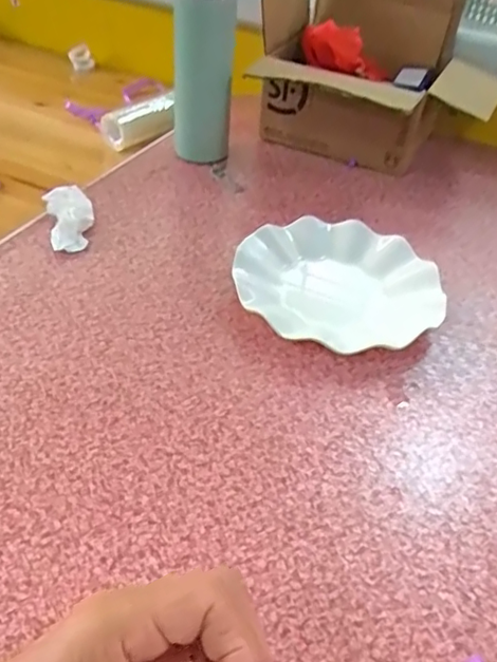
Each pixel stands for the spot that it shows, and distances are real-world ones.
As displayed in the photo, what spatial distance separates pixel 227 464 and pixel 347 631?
12.7cm

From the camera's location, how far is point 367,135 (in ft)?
2.333

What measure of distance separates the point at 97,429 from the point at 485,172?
58.9cm

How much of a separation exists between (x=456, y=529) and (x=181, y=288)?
301 mm

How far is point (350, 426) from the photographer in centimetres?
44.0

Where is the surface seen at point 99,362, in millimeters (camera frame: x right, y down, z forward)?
(-117, 25, 466)

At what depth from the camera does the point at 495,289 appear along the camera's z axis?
0.575 metres

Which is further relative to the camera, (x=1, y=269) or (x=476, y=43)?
(x=476, y=43)

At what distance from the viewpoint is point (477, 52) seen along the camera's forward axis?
2.399ft

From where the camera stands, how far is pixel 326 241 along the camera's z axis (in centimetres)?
58.6

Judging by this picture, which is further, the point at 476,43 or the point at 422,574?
the point at 476,43

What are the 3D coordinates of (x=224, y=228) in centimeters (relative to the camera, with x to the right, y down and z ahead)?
(-2.5, -10.7, 61.9)

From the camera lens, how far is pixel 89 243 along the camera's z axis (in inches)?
22.66

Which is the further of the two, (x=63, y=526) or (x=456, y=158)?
(x=456, y=158)

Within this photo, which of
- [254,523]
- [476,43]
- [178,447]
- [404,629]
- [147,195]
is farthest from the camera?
[476,43]

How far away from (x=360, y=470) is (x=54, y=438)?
0.213 metres

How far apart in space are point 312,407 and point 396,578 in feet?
0.446

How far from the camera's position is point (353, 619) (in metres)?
0.337

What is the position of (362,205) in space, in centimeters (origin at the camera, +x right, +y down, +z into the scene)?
(12.7, -14.1, 67.0)

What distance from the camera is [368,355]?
1.612 ft

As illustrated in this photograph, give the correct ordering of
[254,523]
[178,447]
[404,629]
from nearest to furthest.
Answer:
[404,629], [254,523], [178,447]

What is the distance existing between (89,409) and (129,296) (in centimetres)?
13.1

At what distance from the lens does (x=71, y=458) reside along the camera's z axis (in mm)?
400
